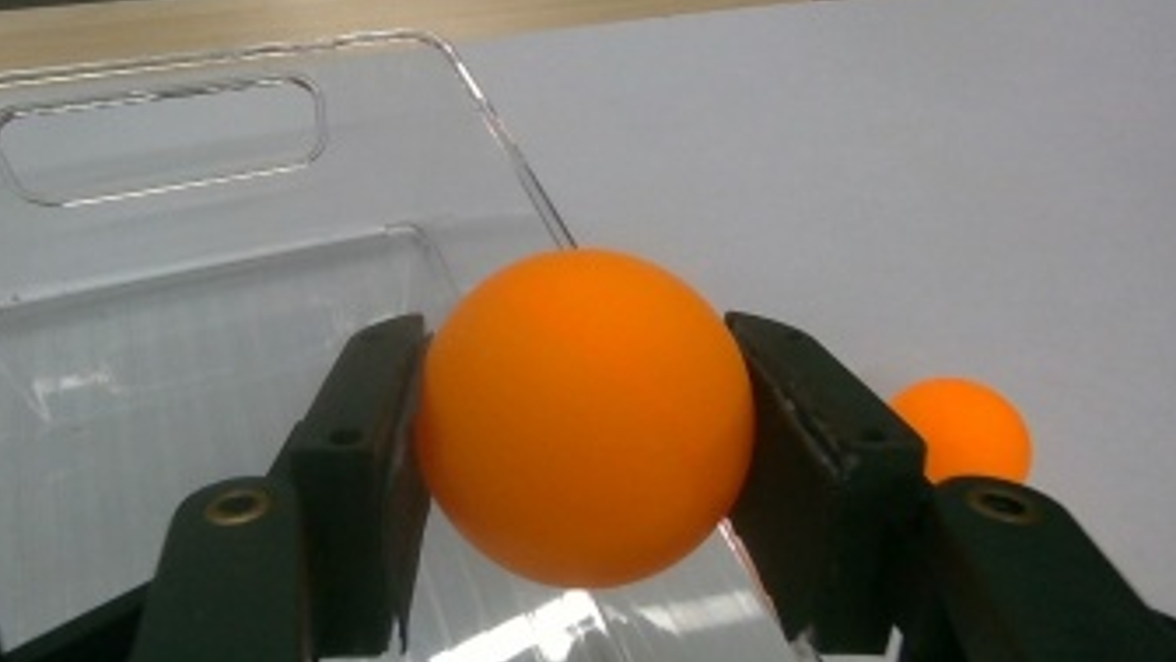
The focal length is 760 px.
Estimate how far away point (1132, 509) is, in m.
0.238
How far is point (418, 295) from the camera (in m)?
0.258
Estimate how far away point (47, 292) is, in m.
0.240
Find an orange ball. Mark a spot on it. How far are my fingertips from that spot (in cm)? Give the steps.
Where the fingertips would meet: at (565, 379), depth ≈ 11.4 cm
Orange ball: at (586, 408), depth ≈ 7.0 cm
Ahead = object depth − fingertip depth = 7.0 − 11.4 = -4.4 cm
Right of the fingertips ≈ -0.2 cm
Down from the fingertips ≈ 0.0 cm
Total distance = √(ahead² + right² + down²) = √((-4.4)² + (-0.2)² + 0.0²) = 4.4 cm
